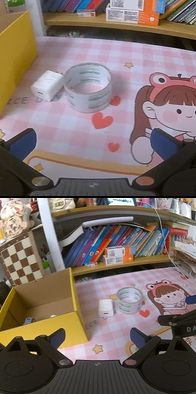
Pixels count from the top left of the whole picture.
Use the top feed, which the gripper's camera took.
the white charger block near (47, 85), width
Answer in centimetres. Leave out the unit. 6.0
What's the distance to the shelf near (122, 25) from the camera position? Answer in centimetres. Leave out the unit. 45.1
Between the white charger block near (47, 85) and the pink checked mat near (146, 63), what's closest to the camera? white charger block
